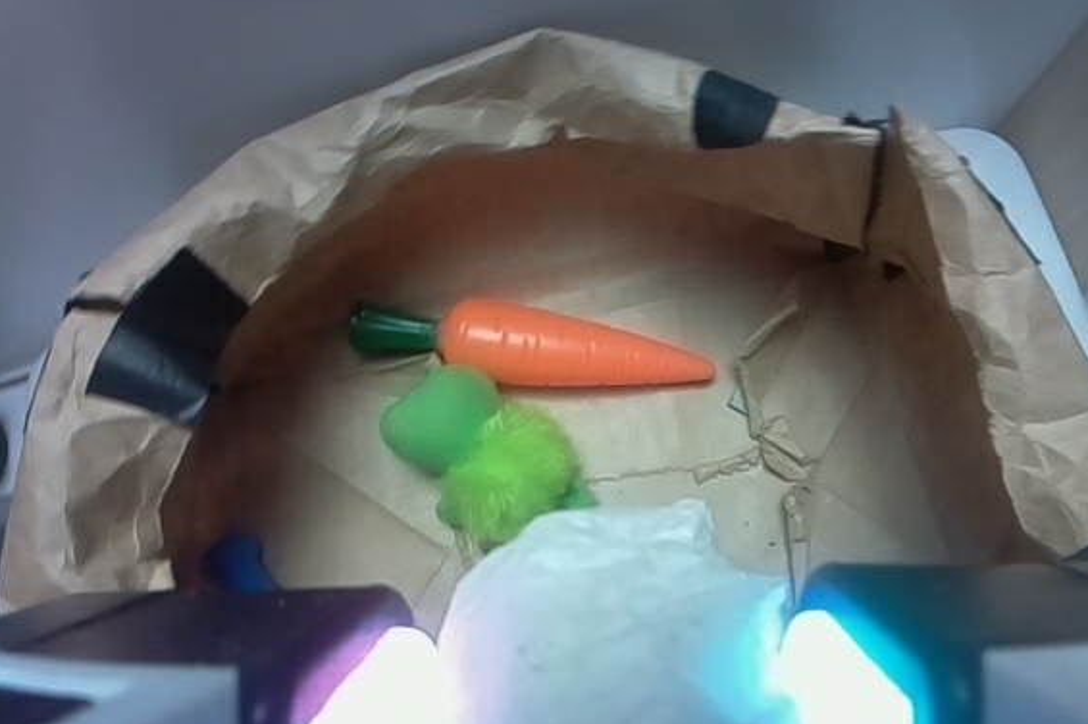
Taking the top-left corner as the origin, which would have the minimum y pixel coordinate, the orange carrot or the fuzzy green toy?

the orange carrot

In a NumPy image array indexed as img[row, col] with row 0 at the top, is the row index of the orange carrot smaller than that of the fuzzy green toy?

yes

